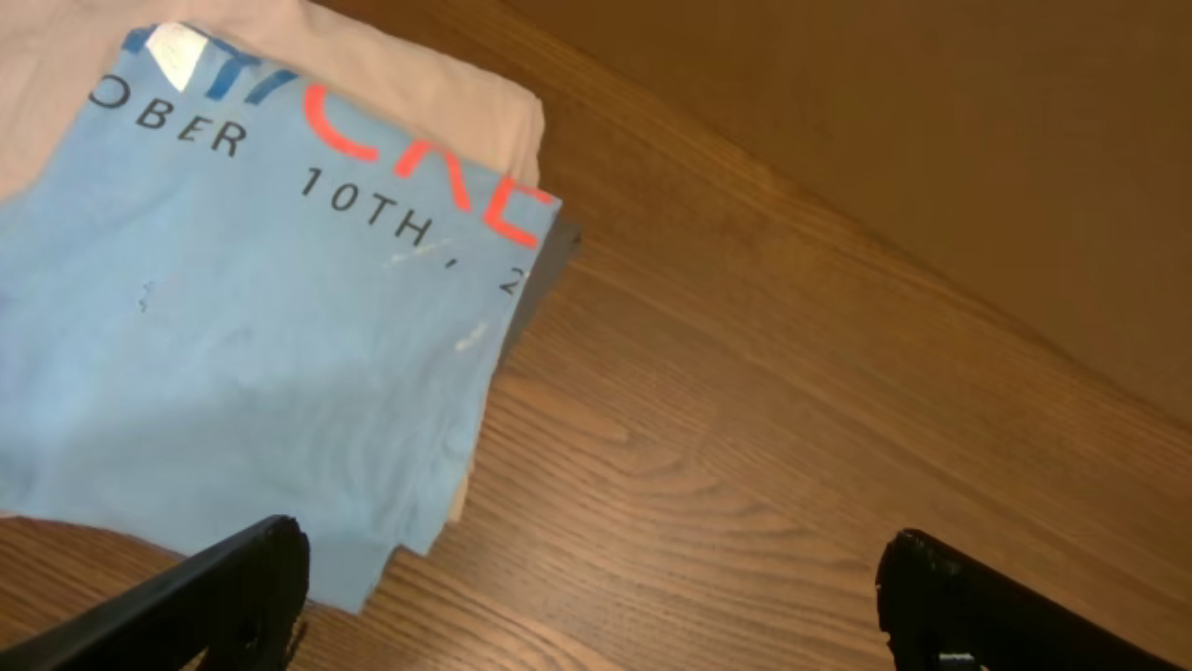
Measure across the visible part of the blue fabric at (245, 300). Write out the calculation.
Real size ~ 19.9 cm
Endpoints: (166, 547), (304, 118)
Apparent size = sqrt((304 - 166)**2 + (547 - 118)**2) = 451 px
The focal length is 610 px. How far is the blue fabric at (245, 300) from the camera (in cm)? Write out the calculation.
Distance = focal length * real size / apparent size = 610 * 19.9 / 451 = 26.9 cm
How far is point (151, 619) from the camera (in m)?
0.063
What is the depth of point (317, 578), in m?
0.270
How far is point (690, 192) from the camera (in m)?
0.460
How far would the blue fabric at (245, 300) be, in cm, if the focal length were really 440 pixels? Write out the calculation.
Distance = focal length * real size / apparent size = 440 * 19.9 / 451 = 19.4 cm
